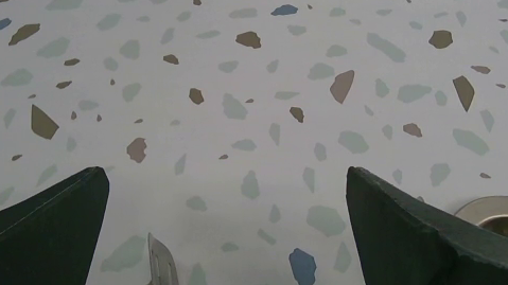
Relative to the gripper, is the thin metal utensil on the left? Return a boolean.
true
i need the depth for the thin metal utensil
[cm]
around 20.5 cm
